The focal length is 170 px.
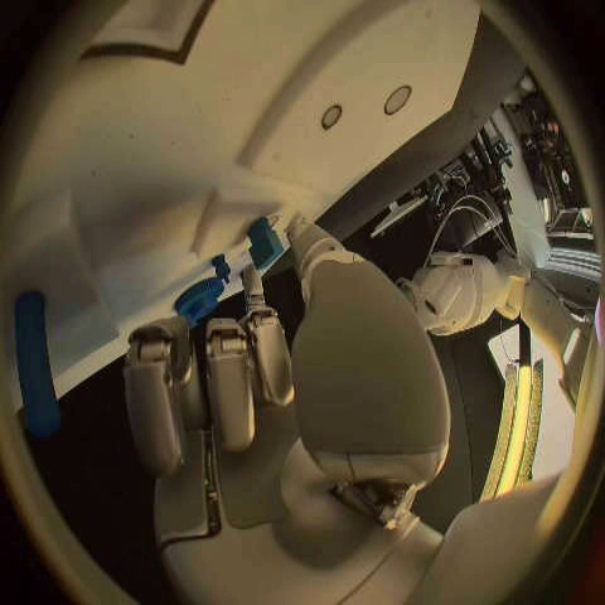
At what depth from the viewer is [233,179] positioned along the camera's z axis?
76 mm

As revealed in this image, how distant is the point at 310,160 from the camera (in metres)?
0.092

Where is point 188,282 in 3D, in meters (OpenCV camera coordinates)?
(-0.104, -0.015, 0.142)

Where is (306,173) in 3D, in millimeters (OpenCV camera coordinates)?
(6, -70, 103)

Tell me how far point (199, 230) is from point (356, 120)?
108 mm

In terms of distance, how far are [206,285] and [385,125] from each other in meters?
0.196

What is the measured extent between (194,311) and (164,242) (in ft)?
0.355

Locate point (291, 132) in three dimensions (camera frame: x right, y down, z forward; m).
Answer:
(-0.003, -0.063, 0.064)

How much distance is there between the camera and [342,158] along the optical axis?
108mm

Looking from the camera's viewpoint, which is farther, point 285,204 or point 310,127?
point 285,204

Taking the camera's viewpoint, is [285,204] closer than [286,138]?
No

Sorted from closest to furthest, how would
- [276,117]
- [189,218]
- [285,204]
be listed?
[276,117] → [189,218] → [285,204]

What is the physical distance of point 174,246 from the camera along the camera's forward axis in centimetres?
8.7

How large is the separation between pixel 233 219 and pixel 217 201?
0.91 inches

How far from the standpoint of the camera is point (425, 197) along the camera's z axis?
3.492 feet

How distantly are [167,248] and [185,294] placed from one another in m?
0.079

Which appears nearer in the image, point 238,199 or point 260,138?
point 260,138

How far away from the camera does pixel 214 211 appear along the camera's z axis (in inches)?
3.24

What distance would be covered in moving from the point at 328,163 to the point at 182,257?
0.117 metres

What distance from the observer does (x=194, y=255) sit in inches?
4.45

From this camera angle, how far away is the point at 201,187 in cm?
6.8

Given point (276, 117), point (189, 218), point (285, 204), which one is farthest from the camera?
point (285, 204)

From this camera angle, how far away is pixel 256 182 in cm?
8.7
